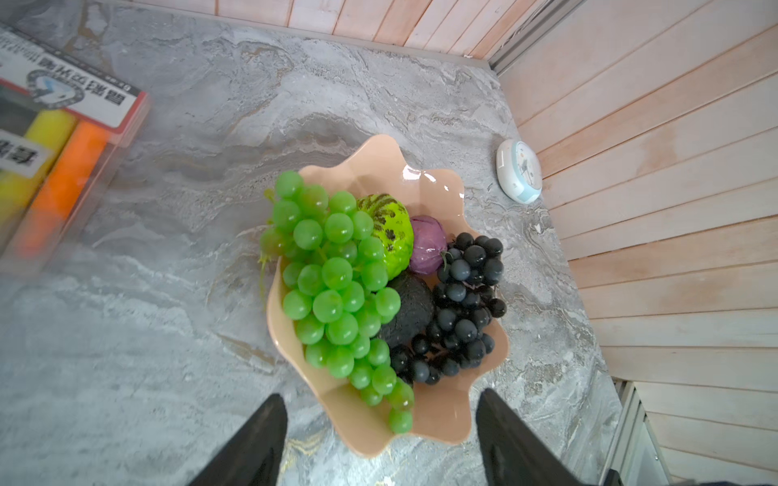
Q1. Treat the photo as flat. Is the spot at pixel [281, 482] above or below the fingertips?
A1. below

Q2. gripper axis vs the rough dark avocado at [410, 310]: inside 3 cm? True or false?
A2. false

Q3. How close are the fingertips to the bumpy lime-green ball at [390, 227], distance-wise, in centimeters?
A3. 13.8 cm

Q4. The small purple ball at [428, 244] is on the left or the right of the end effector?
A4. right

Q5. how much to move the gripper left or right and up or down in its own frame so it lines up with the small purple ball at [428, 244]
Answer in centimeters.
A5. right 4.8 cm and down 2.4 cm

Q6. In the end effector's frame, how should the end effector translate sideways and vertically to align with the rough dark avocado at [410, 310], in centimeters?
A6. right 2.8 cm and down 6.3 cm

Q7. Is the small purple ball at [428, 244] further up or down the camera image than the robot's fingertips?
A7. up

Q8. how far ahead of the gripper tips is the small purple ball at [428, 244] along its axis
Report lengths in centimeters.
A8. 17.4 cm

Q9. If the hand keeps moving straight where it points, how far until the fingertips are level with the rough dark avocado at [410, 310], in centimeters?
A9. 12.9 cm

